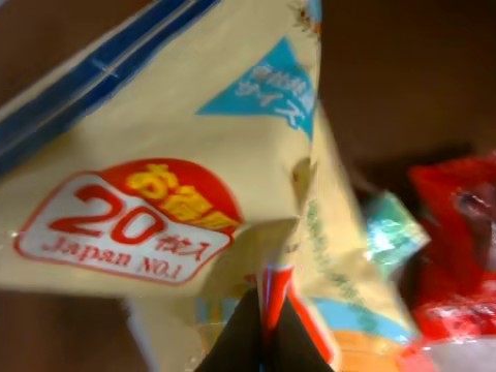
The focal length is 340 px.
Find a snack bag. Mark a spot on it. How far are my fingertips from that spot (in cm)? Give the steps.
Where the fingertips would meet: at (263, 308), depth ≈ 9.5 cm
Snack bag: at (475, 300), depth ≈ 27.1 cm
Forward = object depth - fingertip depth = 27.1 - 9.5 = 17.6 cm
Right of the fingertips ≈ 17.3 cm
Down from the fingertips ≈ 5.9 cm
Straight-line distance = √(forward² + right² + down²) = √(17.6² + 17.3² + 5.9²) = 25.4 cm
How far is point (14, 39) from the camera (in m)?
0.313
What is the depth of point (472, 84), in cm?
33.5
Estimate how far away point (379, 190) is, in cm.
31.0
